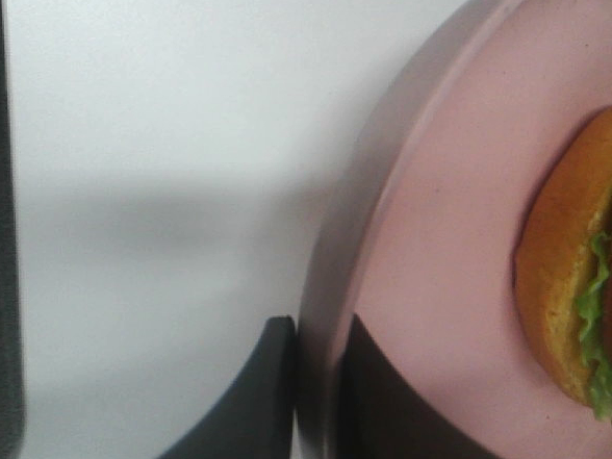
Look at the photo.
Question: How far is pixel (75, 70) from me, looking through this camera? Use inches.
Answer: 5.9 inches.

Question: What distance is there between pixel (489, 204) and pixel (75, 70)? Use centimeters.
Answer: 12.2 centimeters.

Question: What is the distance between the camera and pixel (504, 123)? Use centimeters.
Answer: 12.8 centimeters.

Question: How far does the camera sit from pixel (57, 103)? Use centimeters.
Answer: 15.1 centimeters.

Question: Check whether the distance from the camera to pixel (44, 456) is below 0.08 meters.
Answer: No.

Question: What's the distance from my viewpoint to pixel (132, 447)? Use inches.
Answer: 7.2 inches.

